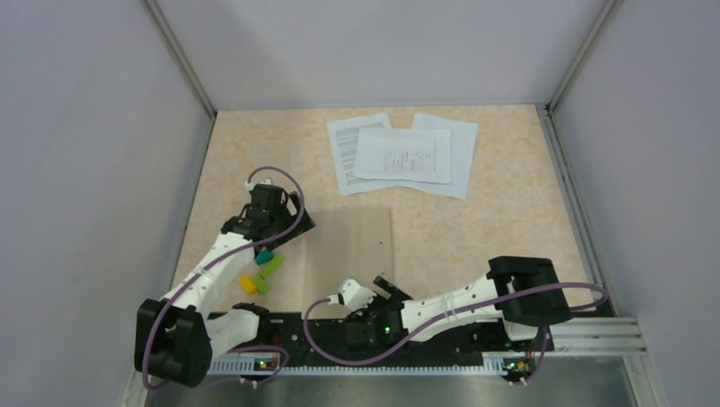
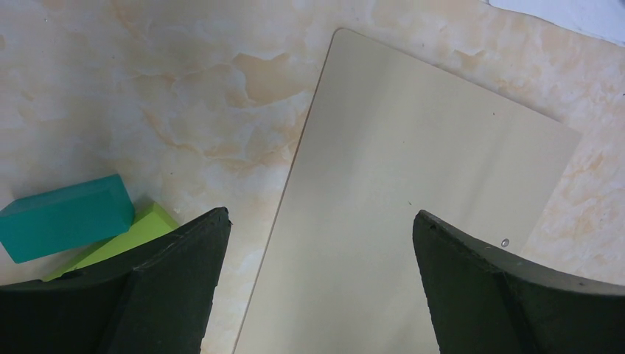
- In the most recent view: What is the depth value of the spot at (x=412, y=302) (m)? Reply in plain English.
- Relative to the camera, the spot at (x=412, y=302) sits at a depth of 0.299 m.
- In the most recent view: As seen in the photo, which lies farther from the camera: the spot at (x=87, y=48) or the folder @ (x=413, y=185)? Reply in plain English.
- Ranking the spot at (x=87, y=48) and the folder @ (x=413, y=185) by depth, the farther comes out as the folder @ (x=413, y=185).
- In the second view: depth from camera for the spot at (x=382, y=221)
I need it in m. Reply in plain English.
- Along the camera's viewing axis, the spot at (x=382, y=221) is 0.252 m out.
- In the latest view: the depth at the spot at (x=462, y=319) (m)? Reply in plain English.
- The estimated depth of the spot at (x=462, y=319) from the camera is 0.096 m.
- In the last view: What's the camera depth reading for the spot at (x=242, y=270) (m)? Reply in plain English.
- Relative to the camera, the spot at (x=242, y=270) sits at a depth of 0.223 m.
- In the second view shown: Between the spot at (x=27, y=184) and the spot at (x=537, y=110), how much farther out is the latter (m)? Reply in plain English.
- How much farther the spot at (x=537, y=110) is than the spot at (x=27, y=184) from the camera: 0.110 m.
